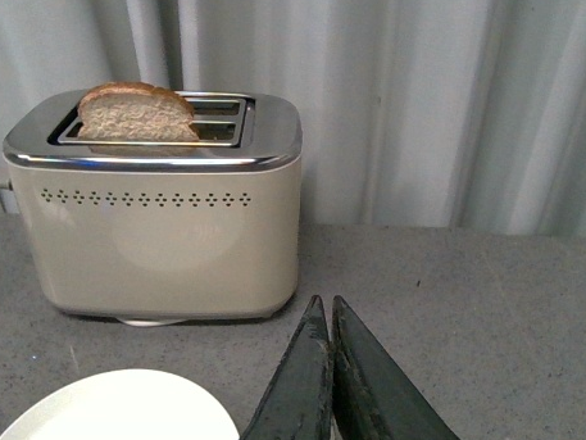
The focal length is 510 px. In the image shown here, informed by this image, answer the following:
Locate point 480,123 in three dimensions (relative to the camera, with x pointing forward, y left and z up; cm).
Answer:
(59.7, -21.7, 11.2)

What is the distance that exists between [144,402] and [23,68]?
0.38 metres

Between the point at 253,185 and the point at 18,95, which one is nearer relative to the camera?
the point at 253,185

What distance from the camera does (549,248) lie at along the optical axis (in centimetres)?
62.2

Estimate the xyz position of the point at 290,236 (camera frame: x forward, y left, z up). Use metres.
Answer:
(0.457, 0.003, -0.014)

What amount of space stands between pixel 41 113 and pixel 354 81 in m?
0.33

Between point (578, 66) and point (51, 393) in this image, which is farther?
point (578, 66)

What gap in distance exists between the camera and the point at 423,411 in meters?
0.07

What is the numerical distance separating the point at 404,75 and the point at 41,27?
396 millimetres

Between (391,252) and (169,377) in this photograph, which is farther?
(391,252)

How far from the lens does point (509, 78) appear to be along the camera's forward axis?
0.58m

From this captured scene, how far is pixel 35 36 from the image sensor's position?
1.674ft

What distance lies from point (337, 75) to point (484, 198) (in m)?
0.25

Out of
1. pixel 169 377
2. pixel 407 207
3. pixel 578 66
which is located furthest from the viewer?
pixel 407 207

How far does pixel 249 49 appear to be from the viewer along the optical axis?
0.58 m

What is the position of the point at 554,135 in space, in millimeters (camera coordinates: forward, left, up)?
(576, -292, 95)

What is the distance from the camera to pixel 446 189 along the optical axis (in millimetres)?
621

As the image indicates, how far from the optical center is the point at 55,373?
0.44m

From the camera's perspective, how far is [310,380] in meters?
0.08

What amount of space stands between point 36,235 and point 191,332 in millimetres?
164

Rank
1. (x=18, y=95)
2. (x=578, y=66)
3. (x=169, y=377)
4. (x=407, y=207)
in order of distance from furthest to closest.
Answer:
1. (x=407, y=207)
2. (x=18, y=95)
3. (x=578, y=66)
4. (x=169, y=377)

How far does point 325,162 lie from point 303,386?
1.816 ft

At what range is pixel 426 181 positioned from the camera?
63.0 cm
